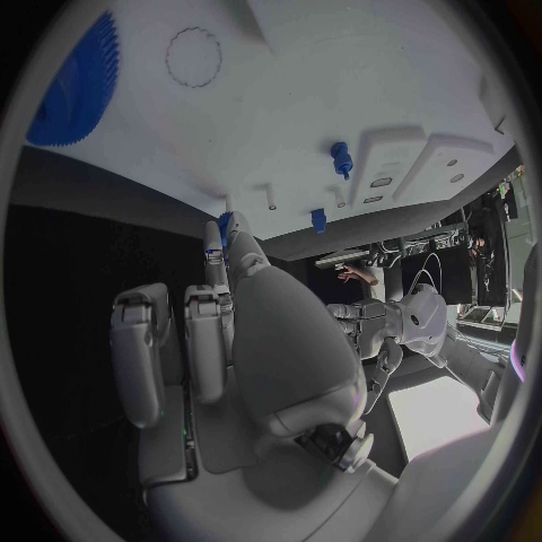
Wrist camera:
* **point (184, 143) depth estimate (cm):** 7.1
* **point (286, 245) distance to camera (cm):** 38.9
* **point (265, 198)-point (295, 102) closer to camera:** point (295, 102)
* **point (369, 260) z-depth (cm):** 148.8
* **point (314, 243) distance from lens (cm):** 41.5
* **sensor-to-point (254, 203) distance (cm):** 15.9
